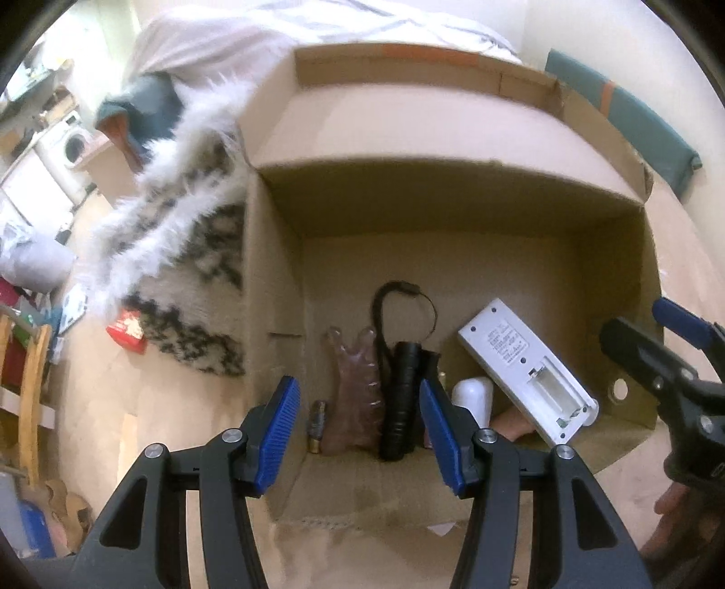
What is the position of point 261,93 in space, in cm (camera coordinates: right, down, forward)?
(-6.0, -13.1, 12.5)

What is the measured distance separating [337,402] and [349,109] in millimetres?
214

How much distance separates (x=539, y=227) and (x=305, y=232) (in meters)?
0.20

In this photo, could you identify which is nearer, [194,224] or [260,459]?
[260,459]

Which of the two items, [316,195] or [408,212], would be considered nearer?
[316,195]

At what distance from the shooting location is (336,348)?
0.21 m

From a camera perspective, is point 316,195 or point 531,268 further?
point 531,268

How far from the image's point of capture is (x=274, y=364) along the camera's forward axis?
14.2cm

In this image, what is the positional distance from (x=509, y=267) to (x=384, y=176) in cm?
14.7

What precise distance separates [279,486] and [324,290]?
14.5 cm

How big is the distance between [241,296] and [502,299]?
8.13 inches

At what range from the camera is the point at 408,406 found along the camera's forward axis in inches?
7.42

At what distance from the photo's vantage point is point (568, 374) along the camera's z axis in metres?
0.16

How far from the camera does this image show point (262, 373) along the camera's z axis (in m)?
0.12

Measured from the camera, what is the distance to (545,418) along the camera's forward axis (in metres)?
0.15

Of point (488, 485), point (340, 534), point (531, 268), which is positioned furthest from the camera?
point (531, 268)

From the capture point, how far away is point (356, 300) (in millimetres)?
216

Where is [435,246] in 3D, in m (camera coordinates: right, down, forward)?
(0.062, -0.051, 0.219)

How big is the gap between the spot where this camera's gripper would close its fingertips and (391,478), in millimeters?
81

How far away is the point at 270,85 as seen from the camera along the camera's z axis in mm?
137

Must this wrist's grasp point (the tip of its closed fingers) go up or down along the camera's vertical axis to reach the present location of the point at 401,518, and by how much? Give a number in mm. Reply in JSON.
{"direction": "down", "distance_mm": 72}

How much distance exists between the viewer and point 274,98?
14.7 centimetres

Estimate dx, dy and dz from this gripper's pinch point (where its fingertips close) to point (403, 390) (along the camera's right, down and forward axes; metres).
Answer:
(0.031, 0.024, 0.061)

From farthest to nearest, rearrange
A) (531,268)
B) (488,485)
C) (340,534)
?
(531,268) → (340,534) → (488,485)

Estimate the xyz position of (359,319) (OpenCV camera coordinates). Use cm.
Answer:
(-0.1, 0.9, 21.5)

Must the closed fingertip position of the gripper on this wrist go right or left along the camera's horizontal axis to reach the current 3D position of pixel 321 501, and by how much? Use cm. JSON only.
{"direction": "left", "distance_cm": 2.2}

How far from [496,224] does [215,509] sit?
0.781 feet
